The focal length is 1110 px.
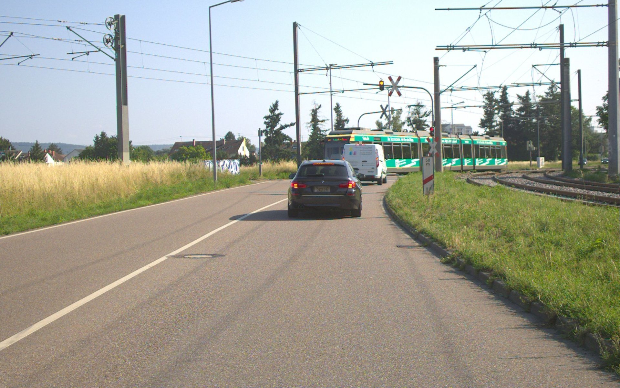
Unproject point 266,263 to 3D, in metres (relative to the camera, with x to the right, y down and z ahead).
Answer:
(-0.59, 1.03, 15.79)

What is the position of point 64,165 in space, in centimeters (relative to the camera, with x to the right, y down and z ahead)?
(-901, -91, 4093)

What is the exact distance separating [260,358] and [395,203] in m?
24.5

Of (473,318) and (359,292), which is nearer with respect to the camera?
(473,318)

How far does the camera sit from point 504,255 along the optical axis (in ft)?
45.2

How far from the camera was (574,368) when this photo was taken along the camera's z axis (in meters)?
8.11

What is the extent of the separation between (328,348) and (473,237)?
346 inches

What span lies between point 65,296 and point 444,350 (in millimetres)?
5062

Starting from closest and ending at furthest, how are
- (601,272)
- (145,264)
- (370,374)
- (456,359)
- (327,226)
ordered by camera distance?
(370,374) → (456,359) → (601,272) → (145,264) → (327,226)

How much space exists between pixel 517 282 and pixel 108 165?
28865 millimetres

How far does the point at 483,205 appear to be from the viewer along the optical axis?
71.1ft

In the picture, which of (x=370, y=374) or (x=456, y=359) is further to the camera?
(x=456, y=359)

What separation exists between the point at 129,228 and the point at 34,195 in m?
7.10

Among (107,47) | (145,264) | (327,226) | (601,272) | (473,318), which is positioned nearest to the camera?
(473,318)

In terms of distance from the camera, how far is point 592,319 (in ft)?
28.6

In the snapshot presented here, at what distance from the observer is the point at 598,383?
298 inches

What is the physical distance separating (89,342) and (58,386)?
1.80 m

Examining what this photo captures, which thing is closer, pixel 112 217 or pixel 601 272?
pixel 601 272

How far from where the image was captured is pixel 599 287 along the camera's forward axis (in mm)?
10099

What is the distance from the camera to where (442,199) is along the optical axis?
26247 mm

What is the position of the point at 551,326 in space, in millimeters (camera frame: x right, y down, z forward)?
(2207, 1230, 10027)

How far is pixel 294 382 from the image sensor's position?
24.7 ft

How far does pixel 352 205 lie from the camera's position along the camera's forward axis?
27674mm
